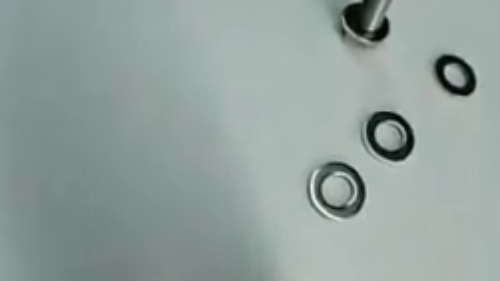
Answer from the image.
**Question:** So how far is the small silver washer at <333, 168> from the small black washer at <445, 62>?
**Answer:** 6.9 cm

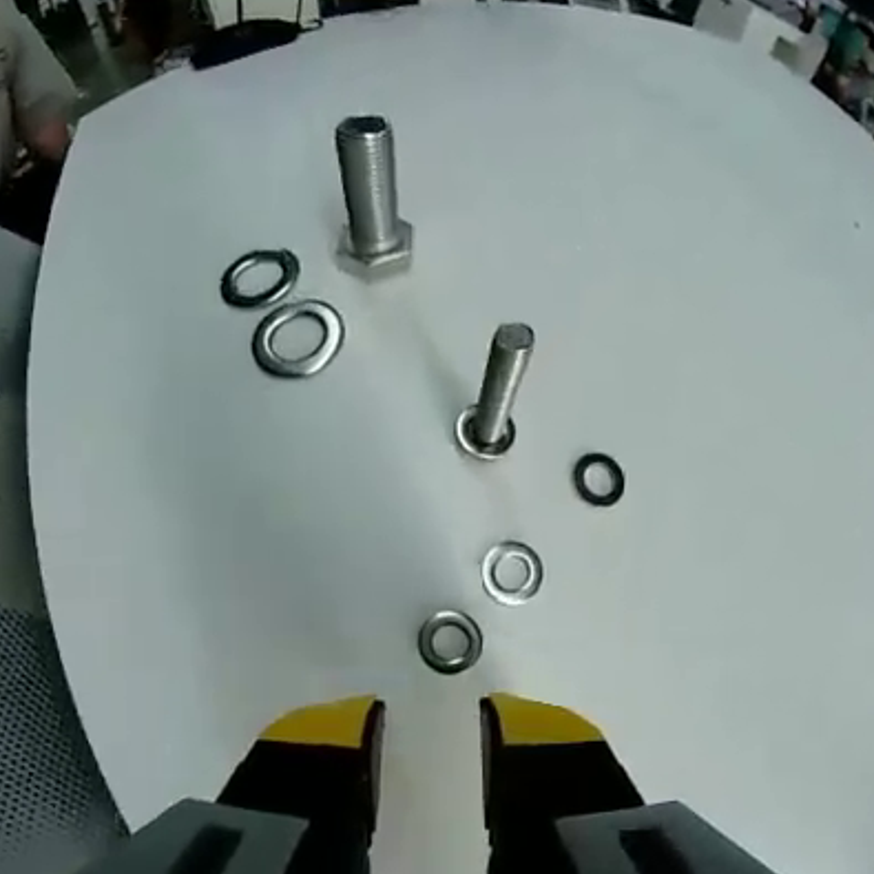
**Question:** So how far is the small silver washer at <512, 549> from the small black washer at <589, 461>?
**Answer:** 4.1 cm

